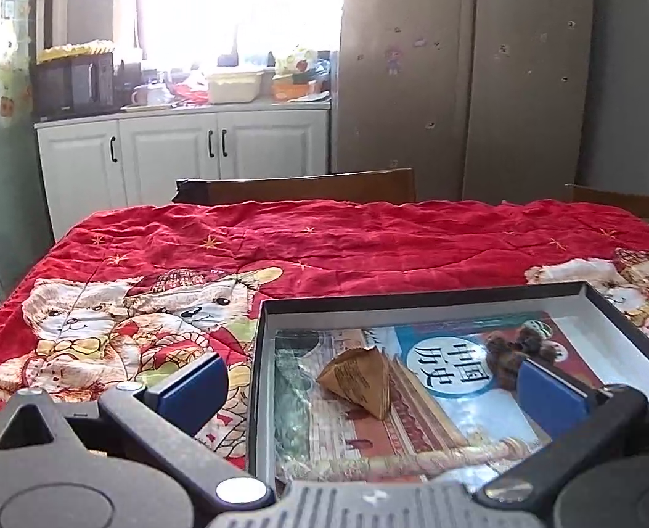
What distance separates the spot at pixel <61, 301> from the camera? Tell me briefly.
Estimated at 1.5 ft.
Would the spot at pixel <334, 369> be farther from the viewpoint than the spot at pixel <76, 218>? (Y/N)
N.
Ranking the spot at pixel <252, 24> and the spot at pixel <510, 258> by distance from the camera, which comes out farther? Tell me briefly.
That would be the spot at pixel <252, 24>.
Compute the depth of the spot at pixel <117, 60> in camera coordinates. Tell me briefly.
5.6 ft or so.
